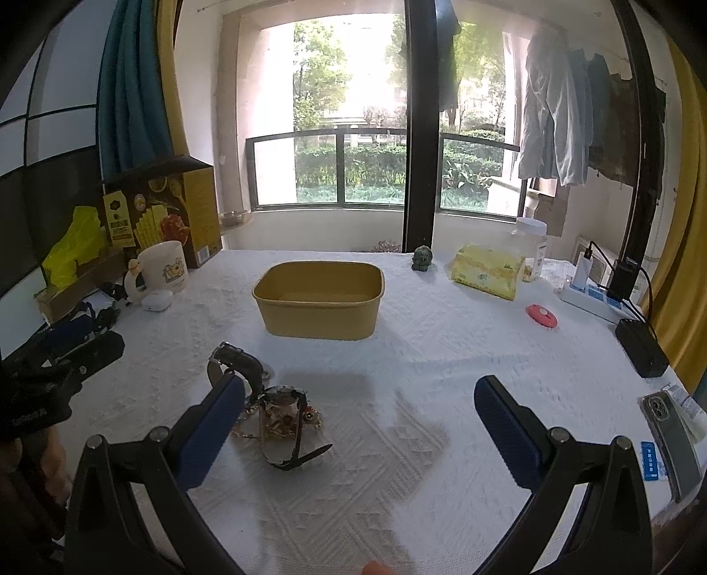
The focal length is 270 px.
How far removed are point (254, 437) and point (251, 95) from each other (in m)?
2.412

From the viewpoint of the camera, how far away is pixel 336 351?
313 mm

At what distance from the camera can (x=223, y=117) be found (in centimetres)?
158.3

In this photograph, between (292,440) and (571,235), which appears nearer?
(292,440)

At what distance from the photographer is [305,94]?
1.665 meters

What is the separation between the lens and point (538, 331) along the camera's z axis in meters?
0.323

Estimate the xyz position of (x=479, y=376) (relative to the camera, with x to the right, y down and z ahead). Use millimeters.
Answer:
(134, 87, 266)

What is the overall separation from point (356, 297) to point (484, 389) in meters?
0.315

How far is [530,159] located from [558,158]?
0.991 ft

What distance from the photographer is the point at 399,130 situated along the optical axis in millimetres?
1748

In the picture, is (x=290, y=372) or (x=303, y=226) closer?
(x=290, y=372)

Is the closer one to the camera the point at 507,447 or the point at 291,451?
the point at 507,447

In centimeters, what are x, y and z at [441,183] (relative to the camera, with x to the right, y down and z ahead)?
(65.9, -88.4, 191.9)

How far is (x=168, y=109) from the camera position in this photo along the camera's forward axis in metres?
0.411

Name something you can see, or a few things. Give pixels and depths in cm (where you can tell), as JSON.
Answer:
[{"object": "phone", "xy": [672, 438]}, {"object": "power strip", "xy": [592, 297]}, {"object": "jar", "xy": [530, 243], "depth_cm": 42.1}, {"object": "red disc", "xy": [541, 315], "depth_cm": 34.1}, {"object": "watches", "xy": [283, 420], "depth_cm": 21.6}, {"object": "tissue pack", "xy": [486, 266], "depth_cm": 41.6}]

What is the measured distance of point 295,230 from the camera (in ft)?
6.935

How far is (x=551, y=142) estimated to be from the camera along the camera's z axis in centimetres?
101.0

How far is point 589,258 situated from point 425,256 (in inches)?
12.49
